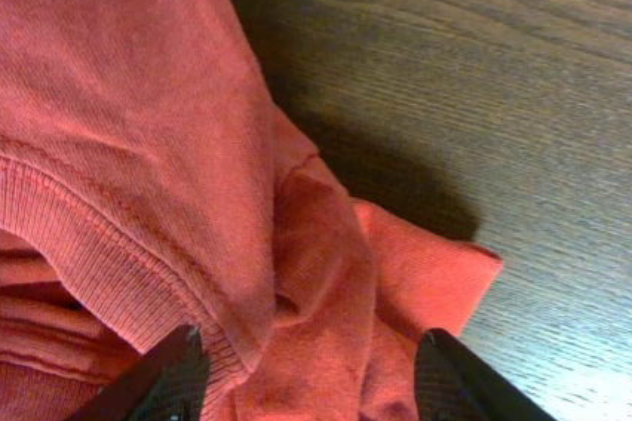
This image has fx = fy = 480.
<question>Could you tell me how far to the left or right the red cloth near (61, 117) is from the fingers? Roughly is fine. Spell it out.</question>
<answer>Left: fifty millimetres</answer>
<question>Robot self-check: advance 9 millimetres in gripper direction; still short of the red cloth? (yes/no)</question>
<answer>Yes</answer>
